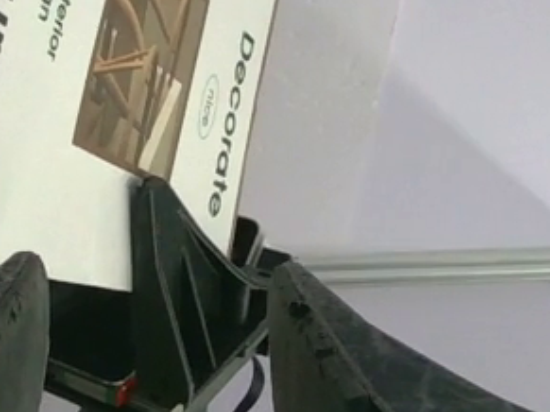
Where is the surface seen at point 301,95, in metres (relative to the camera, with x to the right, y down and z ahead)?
(0.022, -0.105, 0.779)

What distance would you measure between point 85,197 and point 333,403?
0.155 metres

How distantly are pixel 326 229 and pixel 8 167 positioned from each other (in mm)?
782

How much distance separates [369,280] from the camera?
102.3 cm

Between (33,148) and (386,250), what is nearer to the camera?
(33,148)

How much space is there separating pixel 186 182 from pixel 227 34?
6.1 centimetres

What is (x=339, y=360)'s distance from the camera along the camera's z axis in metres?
0.096

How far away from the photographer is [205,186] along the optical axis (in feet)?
1.050

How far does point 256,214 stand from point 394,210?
0.505 feet

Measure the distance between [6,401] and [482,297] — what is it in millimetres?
962

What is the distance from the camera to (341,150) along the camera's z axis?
84.7 cm

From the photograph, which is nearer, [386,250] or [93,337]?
[93,337]

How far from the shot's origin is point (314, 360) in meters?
0.101

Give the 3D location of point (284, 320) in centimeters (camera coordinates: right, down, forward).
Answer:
(0.1, 1.7, 12.3)

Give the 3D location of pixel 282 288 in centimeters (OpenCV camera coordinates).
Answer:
(0.1, 1.3, 13.0)

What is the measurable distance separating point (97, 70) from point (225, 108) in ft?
0.364

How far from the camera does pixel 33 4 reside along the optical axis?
7.44 inches

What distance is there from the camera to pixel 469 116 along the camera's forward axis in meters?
0.824

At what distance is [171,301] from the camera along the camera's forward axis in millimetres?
285

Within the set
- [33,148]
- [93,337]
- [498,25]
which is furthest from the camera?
[498,25]

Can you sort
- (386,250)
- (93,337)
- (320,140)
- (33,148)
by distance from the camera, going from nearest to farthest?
(33,148) < (93,337) < (320,140) < (386,250)

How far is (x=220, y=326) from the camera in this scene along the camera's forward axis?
1.042 ft
